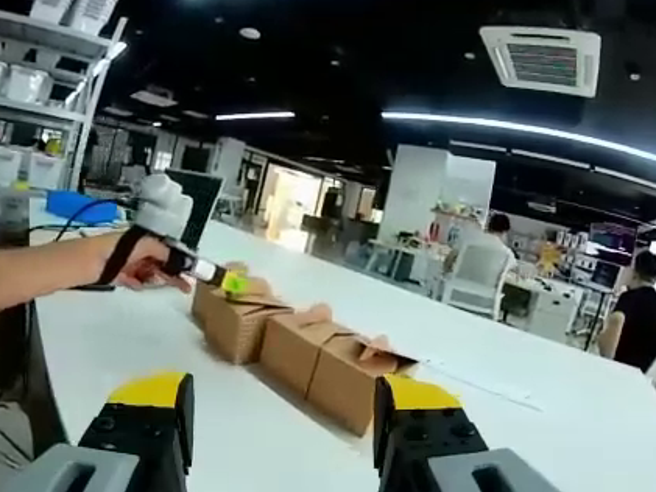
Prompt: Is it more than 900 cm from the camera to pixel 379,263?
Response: No

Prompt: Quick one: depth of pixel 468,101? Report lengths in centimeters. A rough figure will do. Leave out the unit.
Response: 329

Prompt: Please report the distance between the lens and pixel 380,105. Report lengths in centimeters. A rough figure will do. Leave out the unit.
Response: 416

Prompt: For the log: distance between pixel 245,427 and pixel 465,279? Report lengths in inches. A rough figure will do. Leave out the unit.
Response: 94

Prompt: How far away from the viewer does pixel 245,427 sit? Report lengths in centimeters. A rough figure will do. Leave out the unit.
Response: 31

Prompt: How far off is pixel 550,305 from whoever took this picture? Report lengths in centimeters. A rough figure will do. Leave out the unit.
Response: 258

